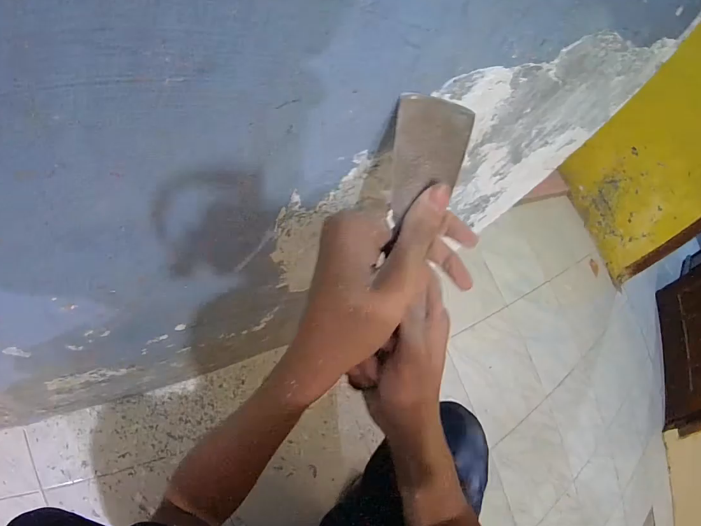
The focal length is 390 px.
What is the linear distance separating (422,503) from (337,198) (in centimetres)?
26.2

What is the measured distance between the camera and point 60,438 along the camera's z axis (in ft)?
1.594

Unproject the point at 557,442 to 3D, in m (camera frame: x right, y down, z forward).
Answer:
(0.666, 0.533, 1.000)

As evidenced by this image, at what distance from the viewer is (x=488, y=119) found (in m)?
0.268

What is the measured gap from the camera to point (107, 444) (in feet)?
1.715

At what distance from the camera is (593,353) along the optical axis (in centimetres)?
133.8

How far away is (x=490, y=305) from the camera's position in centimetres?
109.6

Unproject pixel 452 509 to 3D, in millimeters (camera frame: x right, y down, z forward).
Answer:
(100, 215, 291)

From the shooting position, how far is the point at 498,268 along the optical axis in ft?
3.971

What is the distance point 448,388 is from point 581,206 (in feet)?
4.687

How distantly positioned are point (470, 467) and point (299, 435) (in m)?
0.400

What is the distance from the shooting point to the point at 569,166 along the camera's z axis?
176.8 centimetres

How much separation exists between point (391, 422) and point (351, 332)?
0.293 ft

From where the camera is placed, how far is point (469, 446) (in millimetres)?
389

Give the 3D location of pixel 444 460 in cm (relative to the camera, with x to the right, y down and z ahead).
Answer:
(8.0, 15.3, 27.5)

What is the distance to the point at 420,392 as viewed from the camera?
248 mm
